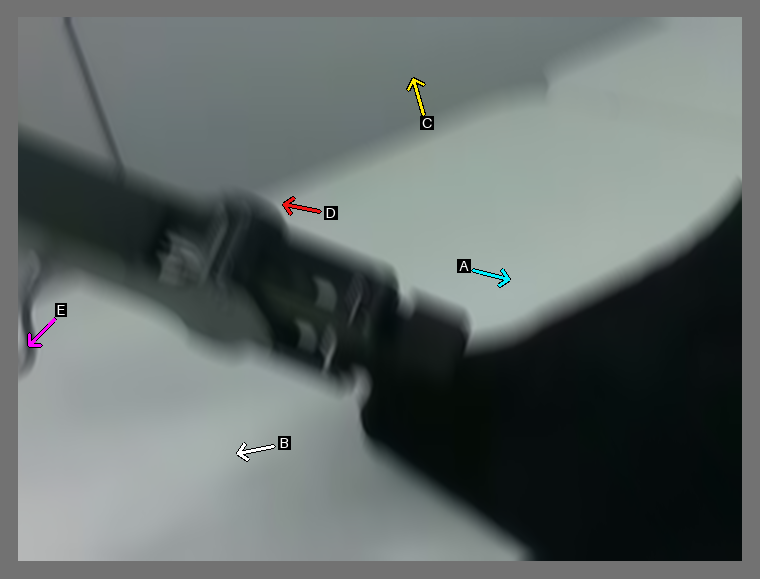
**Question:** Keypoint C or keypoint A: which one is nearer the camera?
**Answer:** Keypoint A is closest.

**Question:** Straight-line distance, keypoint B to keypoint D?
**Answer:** About 25.7 centimeters.

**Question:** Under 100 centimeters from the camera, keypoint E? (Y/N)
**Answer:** Y

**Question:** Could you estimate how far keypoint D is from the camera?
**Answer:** 77.3 centimeters.

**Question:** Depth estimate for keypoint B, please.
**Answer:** Roughly 53.5 centimeters from the viewpoint.

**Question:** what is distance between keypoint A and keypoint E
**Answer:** I get 21.4 centimeters.

